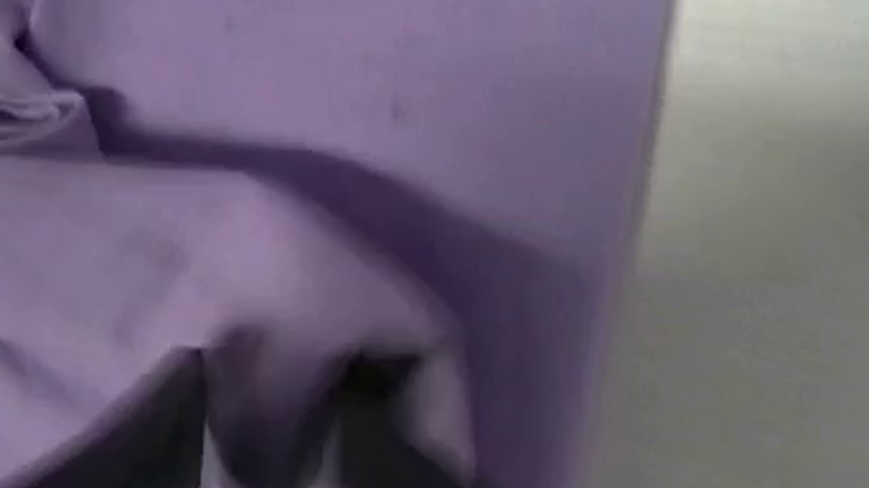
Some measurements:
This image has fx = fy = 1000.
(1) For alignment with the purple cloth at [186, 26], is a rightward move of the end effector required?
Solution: no
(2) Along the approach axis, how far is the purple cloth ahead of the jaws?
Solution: about 6.2 cm
